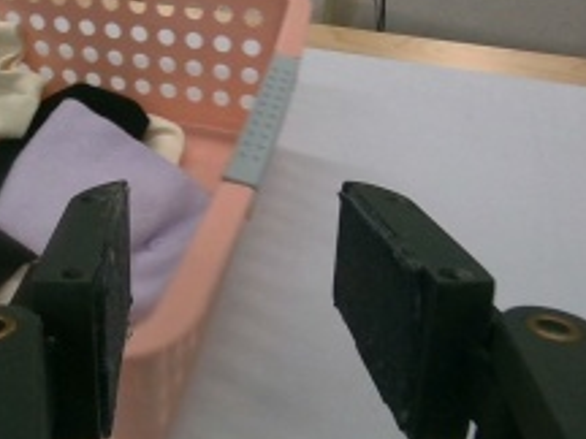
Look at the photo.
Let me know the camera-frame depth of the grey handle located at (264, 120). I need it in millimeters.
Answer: Approximately 196 mm.
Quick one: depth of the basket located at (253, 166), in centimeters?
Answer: Roughly 17.8 cm.
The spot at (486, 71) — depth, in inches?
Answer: 17.4 in or so.
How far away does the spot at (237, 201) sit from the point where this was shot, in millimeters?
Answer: Maybe 167 mm.
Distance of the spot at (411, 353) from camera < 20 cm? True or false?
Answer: true
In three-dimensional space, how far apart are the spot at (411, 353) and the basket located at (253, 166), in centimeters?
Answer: It's about 10.8 cm.
